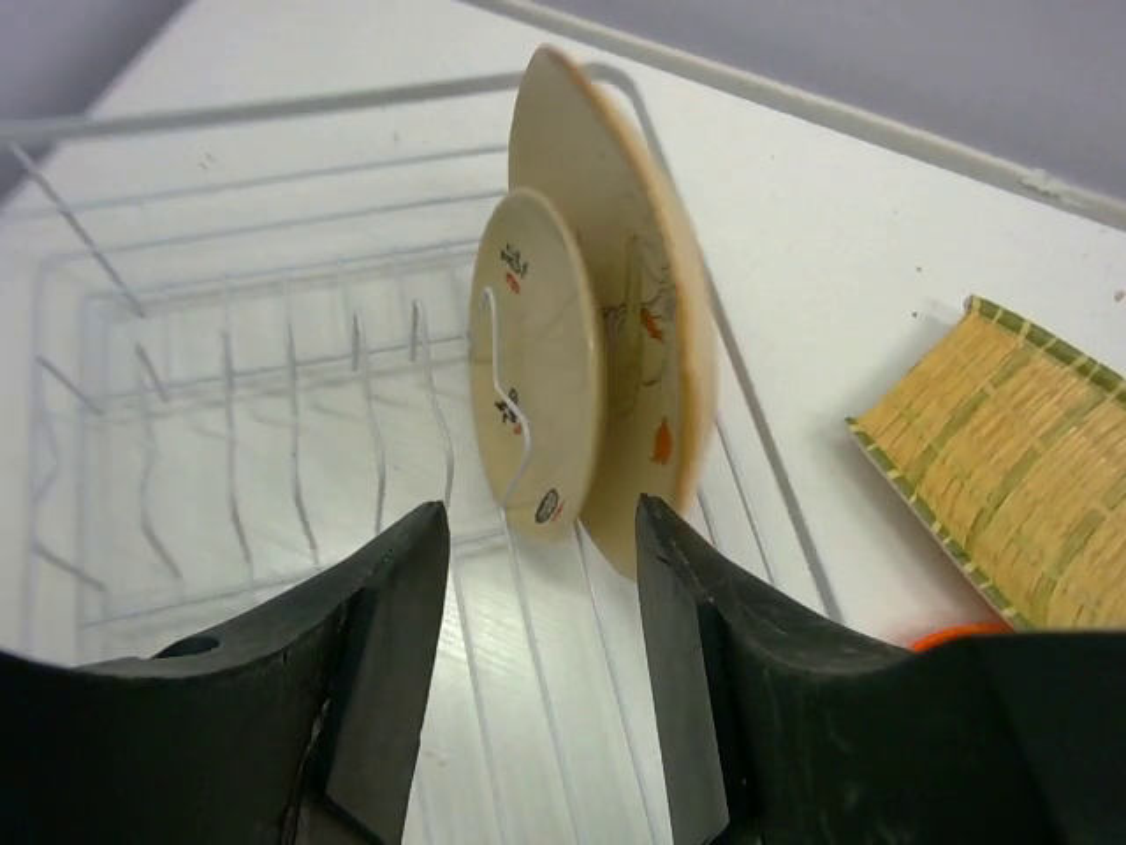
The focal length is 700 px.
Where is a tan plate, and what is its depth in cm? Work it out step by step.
Position in the image: (530, 259)
Endpoints: (537, 194), (537, 536)
Size in the image = 536 - 194 = 342 px
Physical size ≈ 14.5 cm
Depth = focal length · physical size / size in the image = 700 · 14.5 / 342 = 29.7 cm
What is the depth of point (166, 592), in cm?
32.6
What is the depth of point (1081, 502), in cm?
37.9
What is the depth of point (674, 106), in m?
0.48
